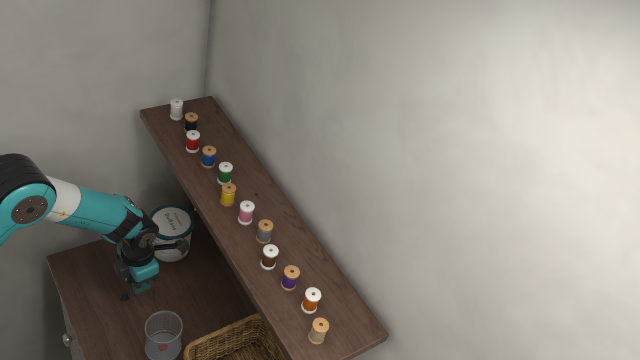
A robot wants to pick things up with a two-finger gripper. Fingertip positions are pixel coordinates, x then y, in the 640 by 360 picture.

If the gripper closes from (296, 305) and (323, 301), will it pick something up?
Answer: Yes

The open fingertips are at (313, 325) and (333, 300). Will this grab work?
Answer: No

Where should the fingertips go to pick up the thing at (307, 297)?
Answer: [[296, 299], [322, 308]]

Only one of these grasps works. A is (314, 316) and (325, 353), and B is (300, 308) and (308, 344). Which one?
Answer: A

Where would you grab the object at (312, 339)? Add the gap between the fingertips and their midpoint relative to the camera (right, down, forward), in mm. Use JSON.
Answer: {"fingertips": [[303, 329], [330, 340]], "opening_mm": 49, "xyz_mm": [-4, 260, 940]}

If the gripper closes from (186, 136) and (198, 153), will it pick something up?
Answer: Yes

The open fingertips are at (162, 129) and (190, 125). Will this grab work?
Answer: No

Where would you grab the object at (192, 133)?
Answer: [[181, 144], [203, 145]]

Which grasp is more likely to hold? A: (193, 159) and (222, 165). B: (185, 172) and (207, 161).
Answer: A

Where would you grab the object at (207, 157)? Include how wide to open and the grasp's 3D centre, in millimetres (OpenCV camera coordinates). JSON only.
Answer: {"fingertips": [[197, 159], [219, 162]], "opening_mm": 46, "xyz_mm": [-235, -40, 1179]}

